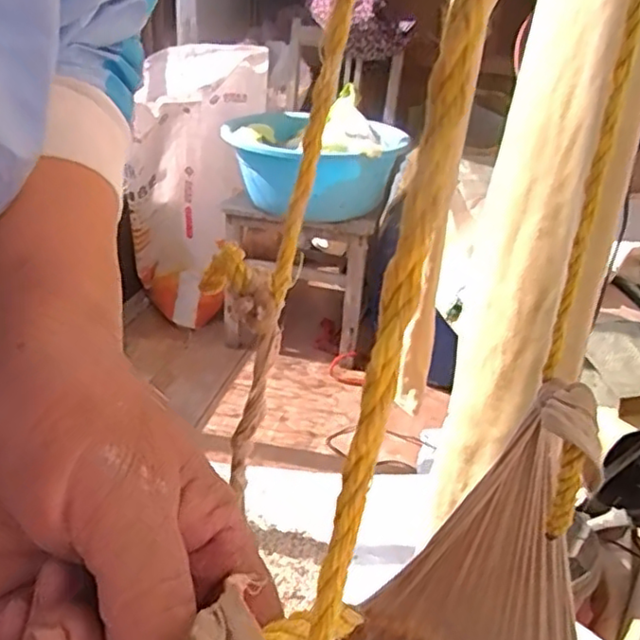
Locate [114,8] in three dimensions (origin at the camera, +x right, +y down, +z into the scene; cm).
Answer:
(-8.9, -13.4, 27.4)

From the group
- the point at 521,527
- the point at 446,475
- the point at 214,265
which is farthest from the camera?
the point at 446,475

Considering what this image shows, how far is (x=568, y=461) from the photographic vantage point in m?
0.233

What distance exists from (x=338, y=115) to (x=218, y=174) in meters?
0.391

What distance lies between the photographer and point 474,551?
338 mm

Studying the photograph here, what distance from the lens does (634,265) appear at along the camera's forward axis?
1364mm

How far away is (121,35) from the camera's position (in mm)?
288

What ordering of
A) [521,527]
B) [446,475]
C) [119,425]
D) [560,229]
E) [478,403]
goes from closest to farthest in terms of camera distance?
[119,425] < [521,527] < [560,229] < [478,403] < [446,475]

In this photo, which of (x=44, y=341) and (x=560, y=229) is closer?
(x=44, y=341)

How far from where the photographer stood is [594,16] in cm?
30.5

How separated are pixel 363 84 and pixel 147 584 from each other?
203.6 cm

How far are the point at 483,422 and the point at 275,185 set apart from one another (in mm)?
1230

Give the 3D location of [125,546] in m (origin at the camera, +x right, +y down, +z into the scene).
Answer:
(-0.044, 0.051, 0.143)

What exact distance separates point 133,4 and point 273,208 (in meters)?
1.364

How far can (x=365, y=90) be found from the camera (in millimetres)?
2004

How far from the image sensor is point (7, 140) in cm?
18.5

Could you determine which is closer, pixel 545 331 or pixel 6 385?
pixel 6 385

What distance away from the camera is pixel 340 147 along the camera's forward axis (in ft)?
5.470

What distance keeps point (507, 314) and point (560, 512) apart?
0.567 ft

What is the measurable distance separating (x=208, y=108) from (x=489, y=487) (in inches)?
67.15

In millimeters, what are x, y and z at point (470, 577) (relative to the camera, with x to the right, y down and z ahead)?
(83, 142, 352)

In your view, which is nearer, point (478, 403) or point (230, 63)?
point (478, 403)

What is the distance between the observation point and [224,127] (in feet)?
5.276
